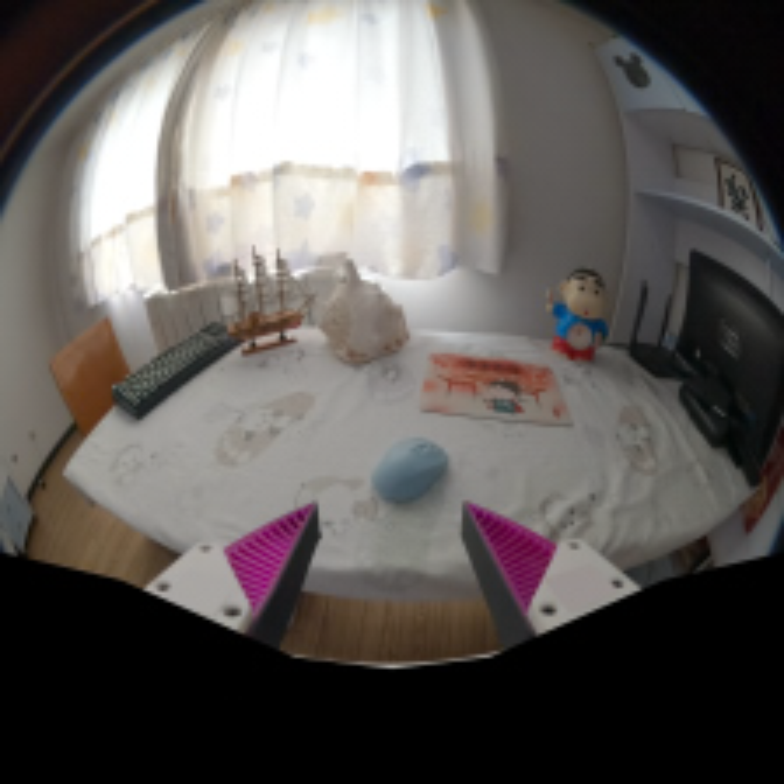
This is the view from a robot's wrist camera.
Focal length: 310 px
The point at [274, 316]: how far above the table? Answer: About 71 millimetres
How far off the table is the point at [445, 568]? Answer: About 0 millimetres
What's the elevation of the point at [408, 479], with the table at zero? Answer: About 23 millimetres
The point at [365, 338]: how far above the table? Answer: About 47 millimetres
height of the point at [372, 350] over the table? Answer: About 22 millimetres
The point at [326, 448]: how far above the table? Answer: About 0 millimetres
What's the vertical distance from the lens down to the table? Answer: About 291 millimetres
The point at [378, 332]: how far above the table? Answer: About 56 millimetres
